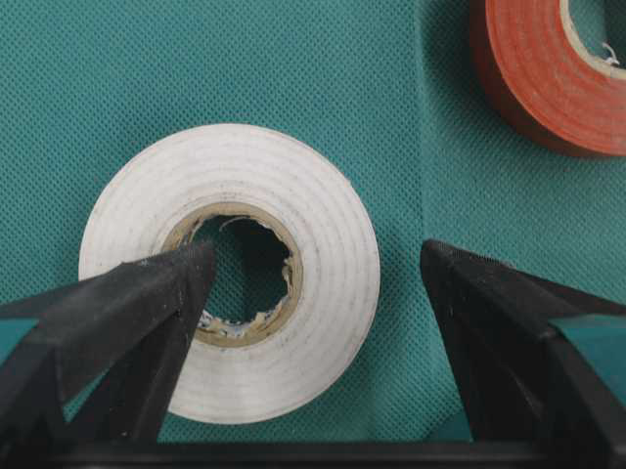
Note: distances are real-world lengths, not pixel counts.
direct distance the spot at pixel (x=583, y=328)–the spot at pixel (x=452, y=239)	80 millimeters
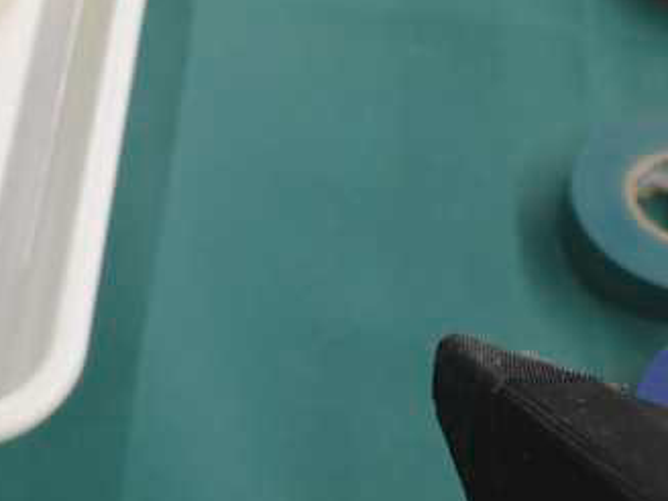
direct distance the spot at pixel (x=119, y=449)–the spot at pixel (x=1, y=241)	82 millimeters
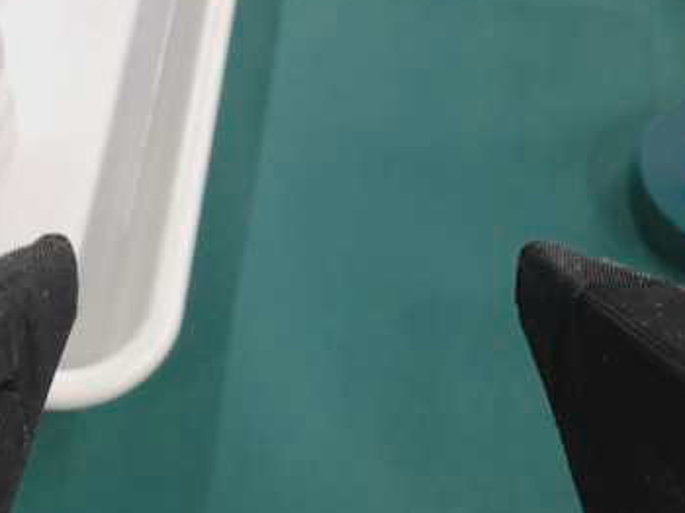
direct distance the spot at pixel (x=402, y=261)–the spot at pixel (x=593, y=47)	125 millimeters
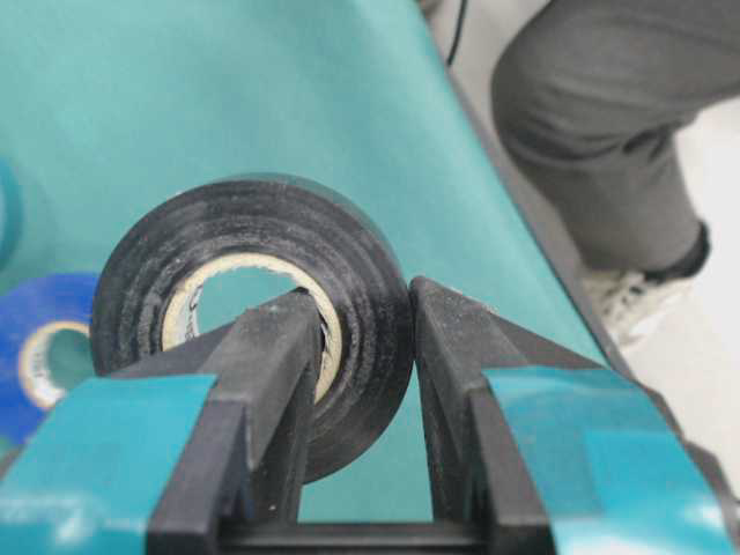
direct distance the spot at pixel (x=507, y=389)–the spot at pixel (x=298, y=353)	42 millimeters
